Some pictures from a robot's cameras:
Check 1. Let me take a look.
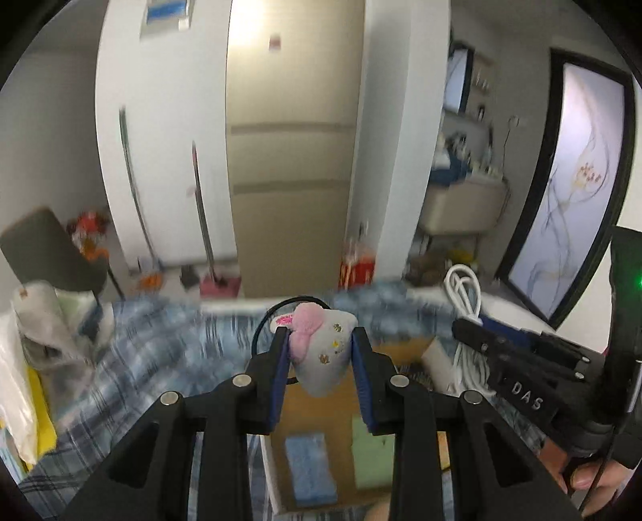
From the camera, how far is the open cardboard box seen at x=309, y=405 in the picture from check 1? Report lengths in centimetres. 26.8 centimetres
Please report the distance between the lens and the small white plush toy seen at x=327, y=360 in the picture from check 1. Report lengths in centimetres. 10.7 centimetres
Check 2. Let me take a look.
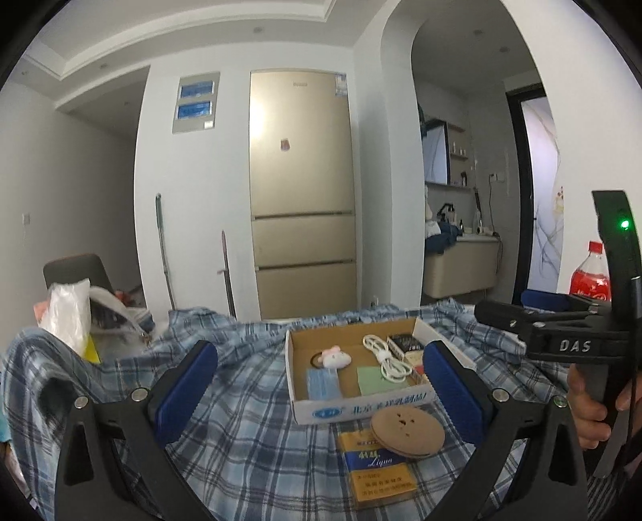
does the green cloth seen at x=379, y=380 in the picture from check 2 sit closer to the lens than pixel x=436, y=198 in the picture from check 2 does Yes
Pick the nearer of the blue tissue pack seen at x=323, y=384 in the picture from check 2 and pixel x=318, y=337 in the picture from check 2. The blue tissue pack seen at x=323, y=384 in the picture from check 2
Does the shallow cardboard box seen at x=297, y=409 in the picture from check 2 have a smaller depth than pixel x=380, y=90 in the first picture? Yes
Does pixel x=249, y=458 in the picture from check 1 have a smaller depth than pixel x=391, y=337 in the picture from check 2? Yes
